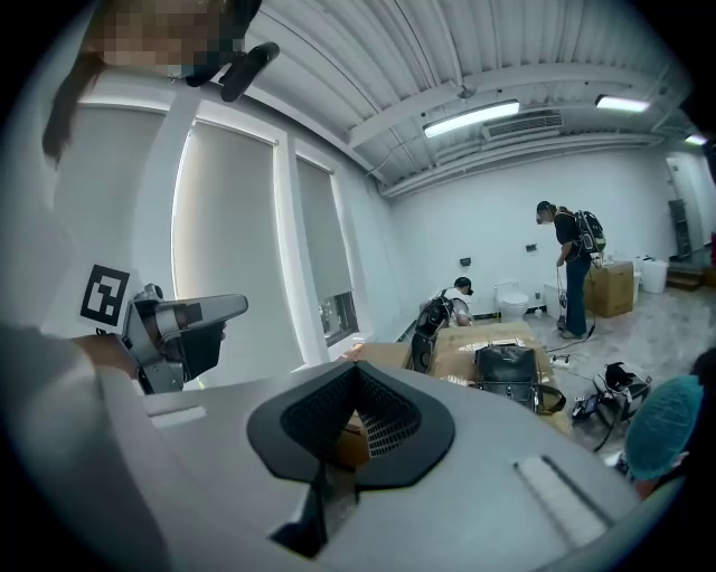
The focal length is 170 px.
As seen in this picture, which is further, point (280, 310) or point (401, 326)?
point (401, 326)

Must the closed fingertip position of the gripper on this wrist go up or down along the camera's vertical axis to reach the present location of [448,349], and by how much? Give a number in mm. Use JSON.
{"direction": "down", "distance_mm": 290}

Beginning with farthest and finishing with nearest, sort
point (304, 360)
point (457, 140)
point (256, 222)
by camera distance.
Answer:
point (457, 140), point (304, 360), point (256, 222)

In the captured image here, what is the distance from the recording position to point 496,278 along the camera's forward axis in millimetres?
2275

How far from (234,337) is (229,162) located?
129.2cm

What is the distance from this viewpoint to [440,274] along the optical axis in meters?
2.79

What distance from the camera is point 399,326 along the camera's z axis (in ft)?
8.21

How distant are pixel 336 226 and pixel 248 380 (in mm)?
1721

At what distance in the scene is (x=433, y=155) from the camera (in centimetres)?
222.3

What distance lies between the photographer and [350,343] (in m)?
1.70

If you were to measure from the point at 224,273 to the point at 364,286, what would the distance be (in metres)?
1.37

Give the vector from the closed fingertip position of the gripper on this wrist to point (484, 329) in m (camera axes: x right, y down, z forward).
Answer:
(0.707, 0.218, 0.691)

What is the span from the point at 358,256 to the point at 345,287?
15.31 inches

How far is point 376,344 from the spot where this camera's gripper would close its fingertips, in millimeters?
1245

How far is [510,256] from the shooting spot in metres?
2.11

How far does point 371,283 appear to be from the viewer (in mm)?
2022

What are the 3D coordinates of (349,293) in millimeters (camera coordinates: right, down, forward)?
(-115, 153, 2002)

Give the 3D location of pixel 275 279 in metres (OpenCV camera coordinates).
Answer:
(-0.643, -0.005, 1.226)

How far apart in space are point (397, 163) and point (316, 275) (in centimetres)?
233.9

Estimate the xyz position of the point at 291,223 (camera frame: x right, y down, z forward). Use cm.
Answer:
(-52.6, -43.9, 122.6)

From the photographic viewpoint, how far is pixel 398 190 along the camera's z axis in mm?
2693

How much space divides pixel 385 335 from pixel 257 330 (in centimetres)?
152.9

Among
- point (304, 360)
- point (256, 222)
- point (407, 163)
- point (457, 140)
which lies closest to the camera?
point (256, 222)

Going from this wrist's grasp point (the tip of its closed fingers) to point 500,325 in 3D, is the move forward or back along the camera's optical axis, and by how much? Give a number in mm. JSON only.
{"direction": "forward", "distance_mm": 660}

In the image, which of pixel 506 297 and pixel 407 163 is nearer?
pixel 506 297

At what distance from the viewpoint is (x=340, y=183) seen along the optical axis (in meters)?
1.95
